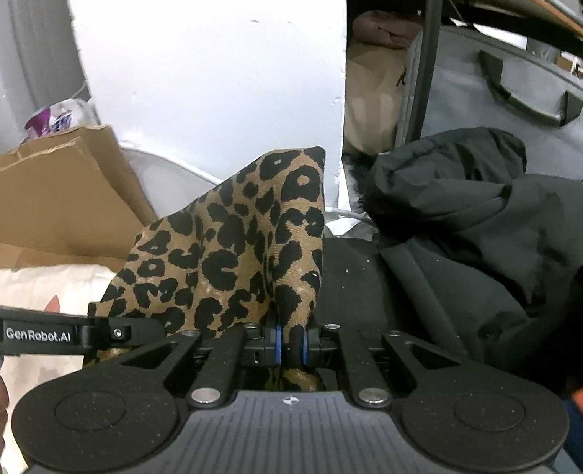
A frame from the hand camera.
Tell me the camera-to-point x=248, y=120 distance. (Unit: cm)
~22.4cm
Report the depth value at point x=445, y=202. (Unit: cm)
~21.4cm
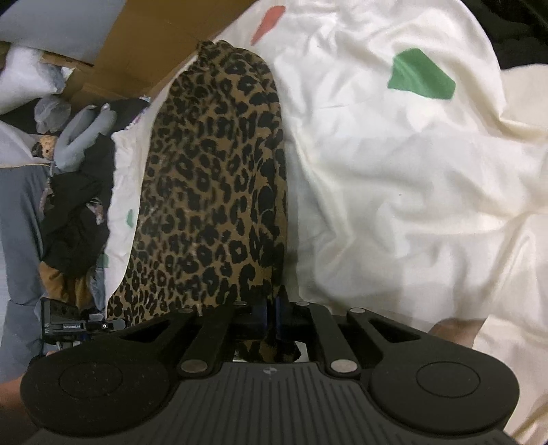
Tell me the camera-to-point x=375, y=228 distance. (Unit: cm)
~14.0cm
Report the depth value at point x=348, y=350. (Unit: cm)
~6.4cm
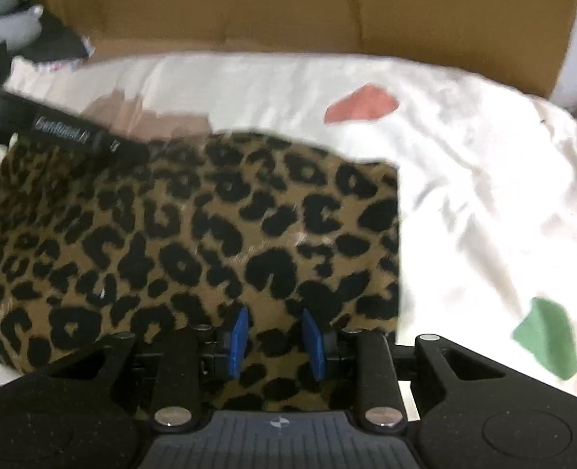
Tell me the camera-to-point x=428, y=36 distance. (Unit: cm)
~32.5cm
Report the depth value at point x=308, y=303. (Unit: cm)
~16.8cm
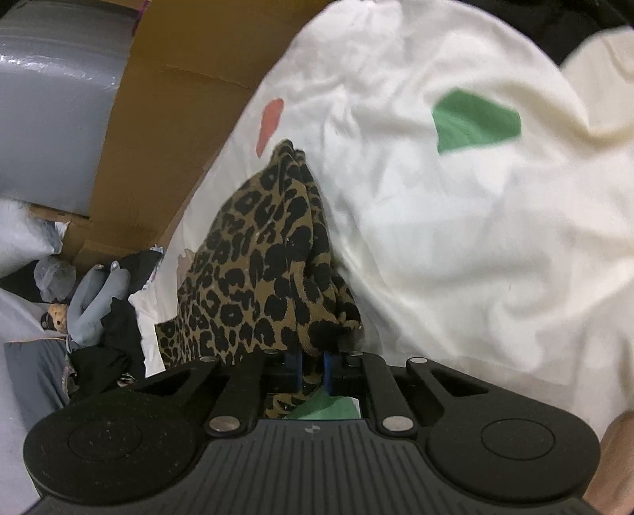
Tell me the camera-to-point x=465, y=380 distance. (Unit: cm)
~7.3cm
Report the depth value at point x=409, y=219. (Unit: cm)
~15.1cm
